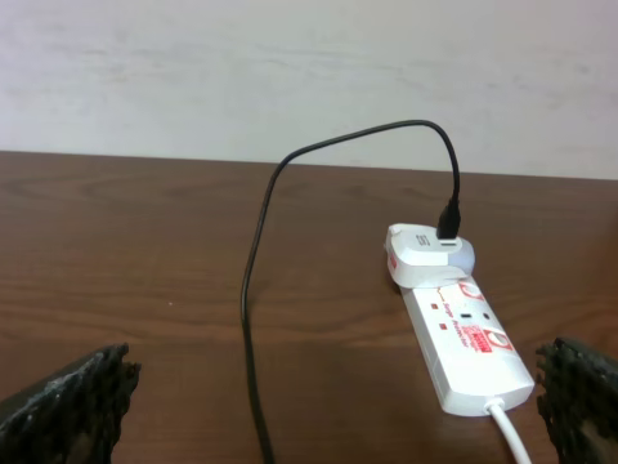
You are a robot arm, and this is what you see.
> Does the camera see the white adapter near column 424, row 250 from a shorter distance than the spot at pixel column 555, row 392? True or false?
false
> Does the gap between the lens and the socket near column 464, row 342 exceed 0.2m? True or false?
true
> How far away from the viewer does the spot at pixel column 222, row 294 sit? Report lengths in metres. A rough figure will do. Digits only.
0.37
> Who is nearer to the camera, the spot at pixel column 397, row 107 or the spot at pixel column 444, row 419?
spot at pixel column 444, row 419
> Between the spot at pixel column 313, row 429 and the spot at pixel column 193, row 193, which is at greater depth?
spot at pixel column 193, row 193
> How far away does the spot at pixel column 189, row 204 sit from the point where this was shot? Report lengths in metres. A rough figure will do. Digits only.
0.50
